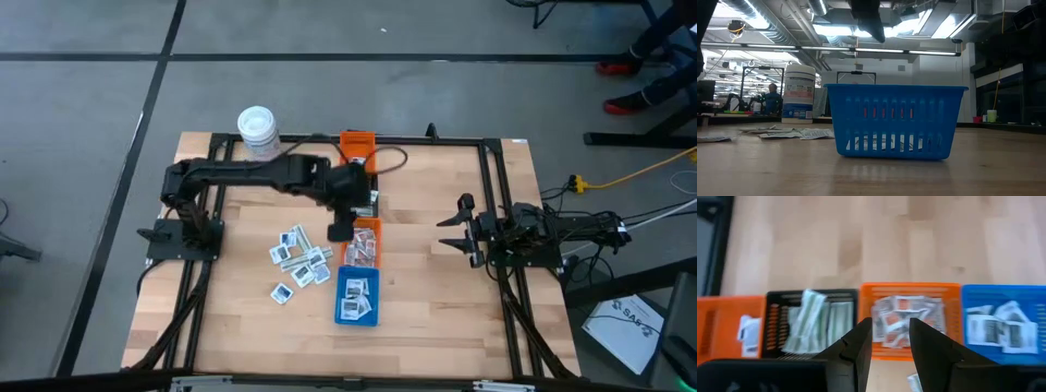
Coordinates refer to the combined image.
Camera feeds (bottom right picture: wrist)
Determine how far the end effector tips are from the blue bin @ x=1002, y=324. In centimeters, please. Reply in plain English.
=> 26.3 centimeters from the fingertips.
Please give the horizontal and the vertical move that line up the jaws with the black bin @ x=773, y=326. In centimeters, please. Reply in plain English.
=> Translate 17.3 centimeters left and 8.9 centimeters down.
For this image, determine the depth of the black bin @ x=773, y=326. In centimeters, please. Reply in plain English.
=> Its depth is about 28.6 centimeters.
